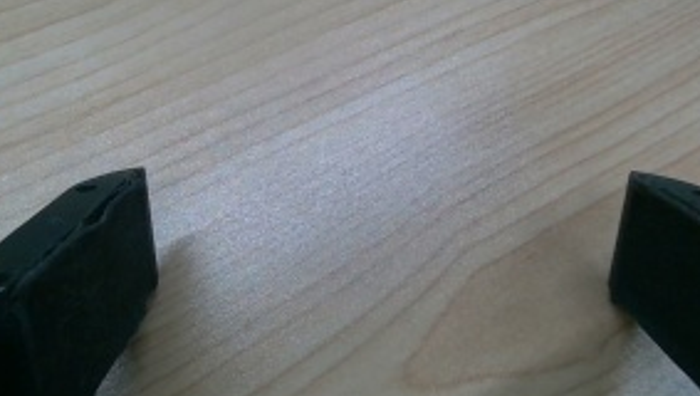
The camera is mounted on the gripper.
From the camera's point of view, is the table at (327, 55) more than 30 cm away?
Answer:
no
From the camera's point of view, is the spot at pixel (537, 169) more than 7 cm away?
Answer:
yes
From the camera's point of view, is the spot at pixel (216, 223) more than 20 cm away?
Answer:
no
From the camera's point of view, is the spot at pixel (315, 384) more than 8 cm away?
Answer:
yes
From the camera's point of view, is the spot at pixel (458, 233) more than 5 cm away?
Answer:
yes
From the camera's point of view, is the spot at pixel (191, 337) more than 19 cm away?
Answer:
no
